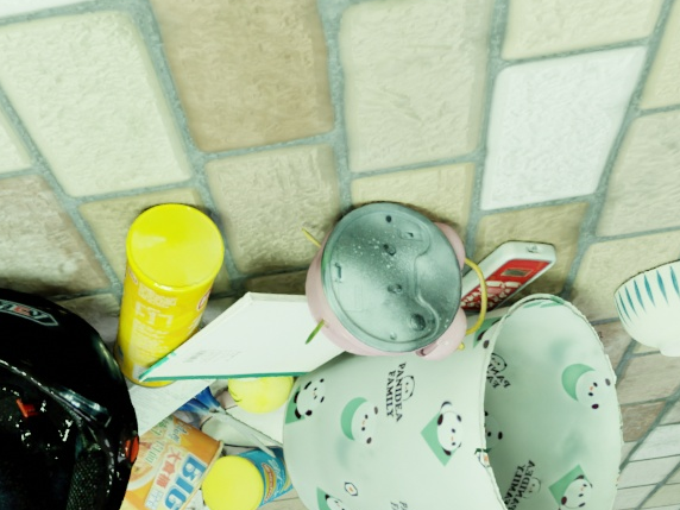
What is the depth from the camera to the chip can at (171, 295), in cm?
88.3
